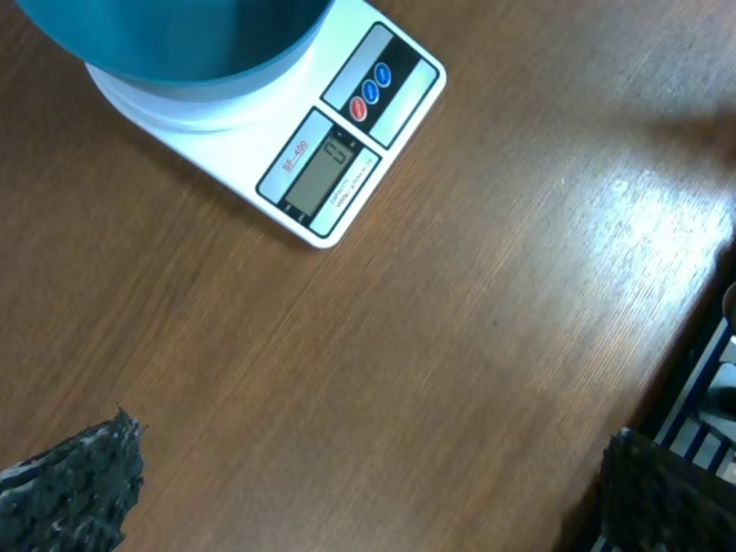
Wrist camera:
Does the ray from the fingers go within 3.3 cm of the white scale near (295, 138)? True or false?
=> false
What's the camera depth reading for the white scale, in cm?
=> 31.8 cm
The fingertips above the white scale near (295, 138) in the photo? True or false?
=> false
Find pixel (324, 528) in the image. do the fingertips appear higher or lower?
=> higher
